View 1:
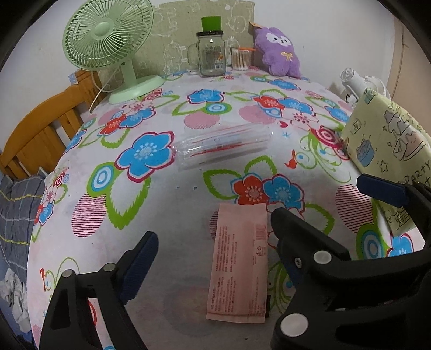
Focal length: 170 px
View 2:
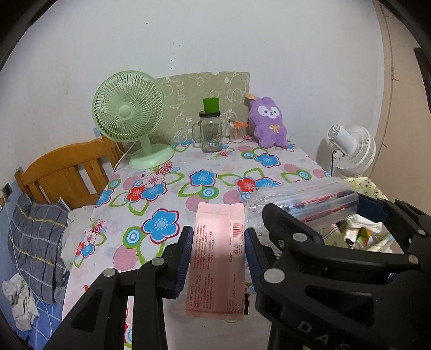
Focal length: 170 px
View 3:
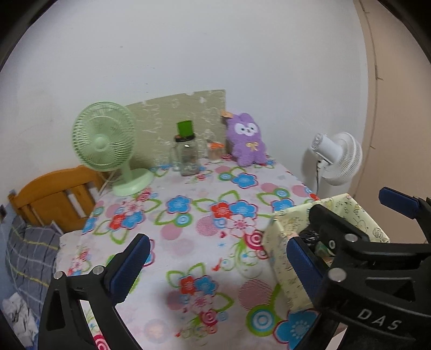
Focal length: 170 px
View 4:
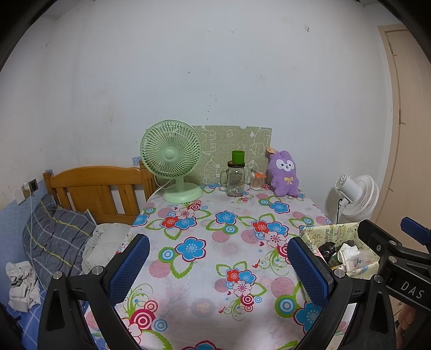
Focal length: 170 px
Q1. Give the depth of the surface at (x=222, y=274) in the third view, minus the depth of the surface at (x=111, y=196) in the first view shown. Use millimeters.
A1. 120

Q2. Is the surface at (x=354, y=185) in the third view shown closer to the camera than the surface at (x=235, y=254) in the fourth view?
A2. No

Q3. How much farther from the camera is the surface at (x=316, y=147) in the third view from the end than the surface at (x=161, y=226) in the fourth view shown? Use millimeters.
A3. 295

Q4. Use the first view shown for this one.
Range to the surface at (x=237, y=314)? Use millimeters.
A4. 84

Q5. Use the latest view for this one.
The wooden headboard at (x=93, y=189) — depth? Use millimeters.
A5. 767

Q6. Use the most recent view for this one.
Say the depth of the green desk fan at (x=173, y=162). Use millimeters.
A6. 539

